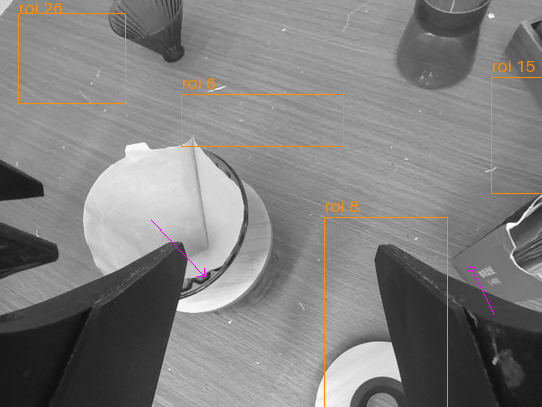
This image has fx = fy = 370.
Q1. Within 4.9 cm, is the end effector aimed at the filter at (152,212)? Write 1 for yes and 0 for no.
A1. 0

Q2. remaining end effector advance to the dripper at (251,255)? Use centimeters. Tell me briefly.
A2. 7.5 cm along the approach axis.

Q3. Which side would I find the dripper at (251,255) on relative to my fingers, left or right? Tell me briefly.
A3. Left for the dripper at (251,255).

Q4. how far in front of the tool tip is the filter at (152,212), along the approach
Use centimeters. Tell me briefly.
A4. 8.5 cm forward.

